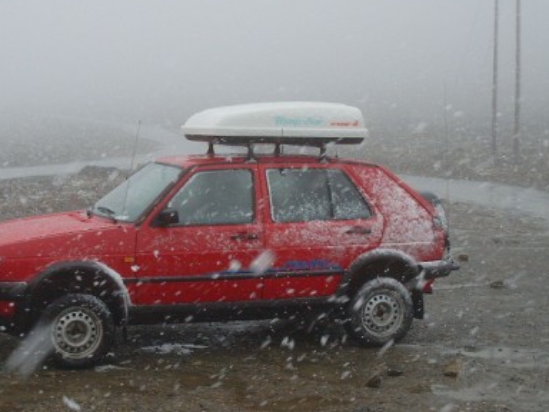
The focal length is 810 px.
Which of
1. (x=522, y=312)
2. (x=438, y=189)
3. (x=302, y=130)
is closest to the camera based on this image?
(x=302, y=130)

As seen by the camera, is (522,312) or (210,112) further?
(522,312)

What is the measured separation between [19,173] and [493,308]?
21.8 m

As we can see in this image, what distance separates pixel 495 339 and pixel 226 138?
3.28 metres

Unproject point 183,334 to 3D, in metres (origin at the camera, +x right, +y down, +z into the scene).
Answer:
(-0.92, 1.30, 8.17)

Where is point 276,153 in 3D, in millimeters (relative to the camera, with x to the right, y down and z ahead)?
(18, -493, 7668)

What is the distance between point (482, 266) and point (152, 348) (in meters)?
6.08

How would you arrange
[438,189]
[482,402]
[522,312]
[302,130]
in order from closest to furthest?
[482,402]
[302,130]
[522,312]
[438,189]

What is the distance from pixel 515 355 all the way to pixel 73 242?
4.09 m

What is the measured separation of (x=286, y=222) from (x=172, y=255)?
111 cm

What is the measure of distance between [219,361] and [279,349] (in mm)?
686

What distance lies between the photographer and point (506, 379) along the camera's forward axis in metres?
6.78

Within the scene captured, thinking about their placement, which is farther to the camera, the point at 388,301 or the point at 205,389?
the point at 388,301

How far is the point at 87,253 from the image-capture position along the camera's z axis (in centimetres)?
662

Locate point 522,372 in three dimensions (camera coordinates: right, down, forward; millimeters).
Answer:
(2096, 1412, 6976)

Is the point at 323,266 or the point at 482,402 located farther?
the point at 323,266

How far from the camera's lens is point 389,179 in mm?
7863

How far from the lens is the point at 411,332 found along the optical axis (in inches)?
329

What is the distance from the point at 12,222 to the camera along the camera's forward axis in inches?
292

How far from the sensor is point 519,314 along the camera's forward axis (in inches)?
357

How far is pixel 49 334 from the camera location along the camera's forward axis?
657cm

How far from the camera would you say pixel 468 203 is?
1965 cm

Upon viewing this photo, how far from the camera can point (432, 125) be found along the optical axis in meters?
44.3
